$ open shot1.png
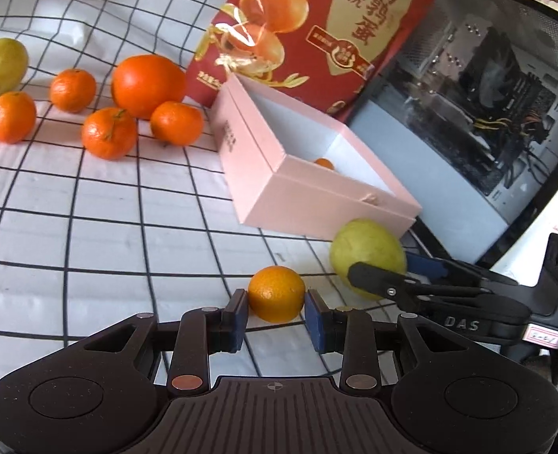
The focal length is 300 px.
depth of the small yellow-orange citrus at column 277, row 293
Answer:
About 5.5 in
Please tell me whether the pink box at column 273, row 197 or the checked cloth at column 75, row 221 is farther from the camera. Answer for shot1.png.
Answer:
The pink box
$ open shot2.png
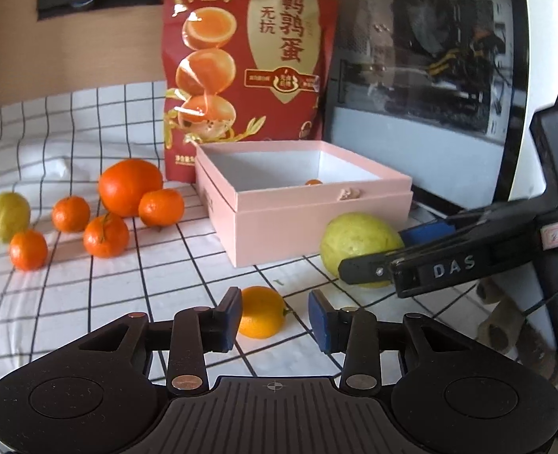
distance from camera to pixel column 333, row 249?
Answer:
About 8.6 in
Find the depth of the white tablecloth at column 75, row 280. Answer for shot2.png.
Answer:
About 8.2 in
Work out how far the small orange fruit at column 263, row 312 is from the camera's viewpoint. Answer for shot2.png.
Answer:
About 6.5 in
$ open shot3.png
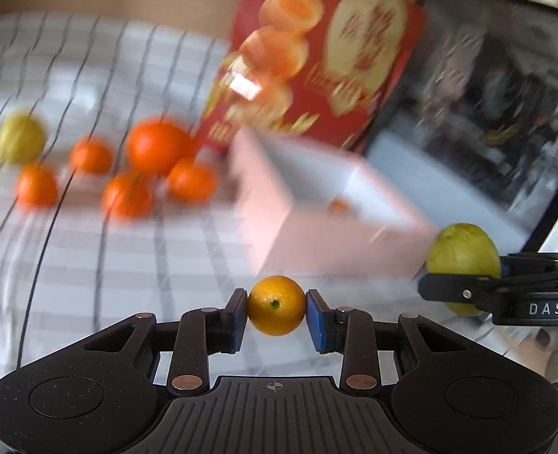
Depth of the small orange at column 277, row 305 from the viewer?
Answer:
About 5.1 in
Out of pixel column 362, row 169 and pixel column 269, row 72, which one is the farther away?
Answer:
Pixel column 362, row 169
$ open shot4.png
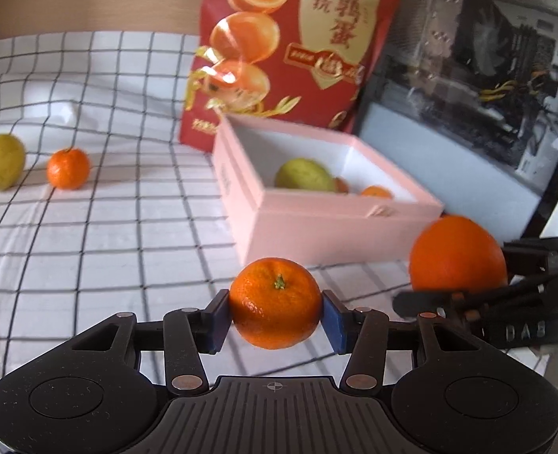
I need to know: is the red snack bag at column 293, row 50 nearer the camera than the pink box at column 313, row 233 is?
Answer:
No
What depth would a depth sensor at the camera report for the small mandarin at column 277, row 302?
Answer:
About 5.0 in
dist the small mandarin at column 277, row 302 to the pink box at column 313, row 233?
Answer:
About 4.2 in
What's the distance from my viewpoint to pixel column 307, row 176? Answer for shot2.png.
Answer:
About 18.2 in
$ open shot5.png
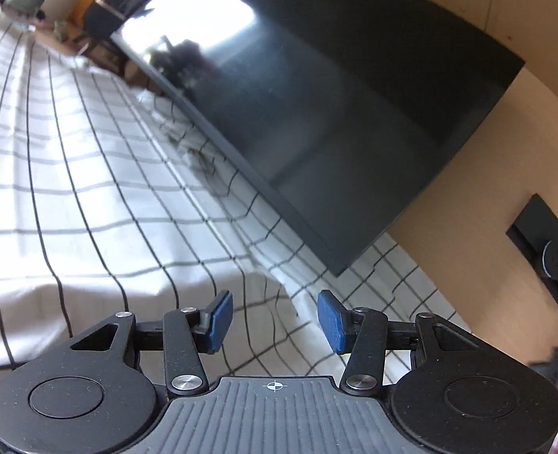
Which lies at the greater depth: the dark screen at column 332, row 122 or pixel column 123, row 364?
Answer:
The dark screen at column 332, row 122
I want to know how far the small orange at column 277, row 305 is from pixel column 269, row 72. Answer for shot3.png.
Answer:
About 13.0 in
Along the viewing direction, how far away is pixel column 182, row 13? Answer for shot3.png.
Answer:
About 13.4 in
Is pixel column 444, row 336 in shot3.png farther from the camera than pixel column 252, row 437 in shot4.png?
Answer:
Yes
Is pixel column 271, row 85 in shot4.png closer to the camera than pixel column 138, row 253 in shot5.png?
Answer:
No
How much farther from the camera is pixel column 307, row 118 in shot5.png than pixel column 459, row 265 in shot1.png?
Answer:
4.0 in
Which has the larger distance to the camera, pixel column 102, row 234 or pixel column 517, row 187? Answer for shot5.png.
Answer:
Pixel column 517, row 187
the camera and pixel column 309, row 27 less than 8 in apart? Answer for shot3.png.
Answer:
No
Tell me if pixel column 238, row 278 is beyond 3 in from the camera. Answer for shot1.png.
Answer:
Yes
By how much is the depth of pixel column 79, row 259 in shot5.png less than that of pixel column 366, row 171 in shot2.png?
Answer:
8.5 in
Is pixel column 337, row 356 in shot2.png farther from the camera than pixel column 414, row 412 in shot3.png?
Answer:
Yes
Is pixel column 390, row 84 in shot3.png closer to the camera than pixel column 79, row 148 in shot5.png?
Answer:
No
